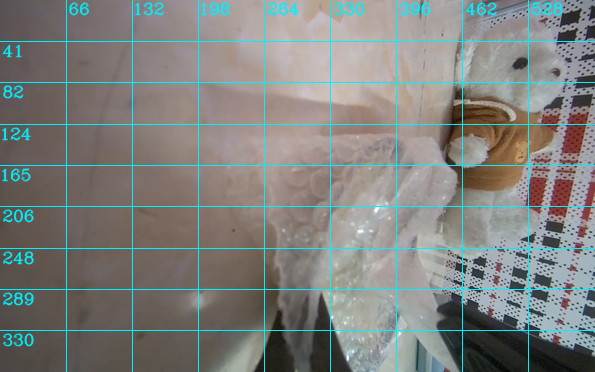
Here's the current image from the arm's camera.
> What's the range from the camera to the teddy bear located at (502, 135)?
0.286 m
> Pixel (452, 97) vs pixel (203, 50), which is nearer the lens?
pixel (203, 50)
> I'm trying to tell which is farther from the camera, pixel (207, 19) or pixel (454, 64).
pixel (454, 64)
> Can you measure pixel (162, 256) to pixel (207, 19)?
0.066 m
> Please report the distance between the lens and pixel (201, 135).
0.064 m
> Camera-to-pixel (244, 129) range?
0.074 m
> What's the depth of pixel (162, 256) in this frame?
0.061 m
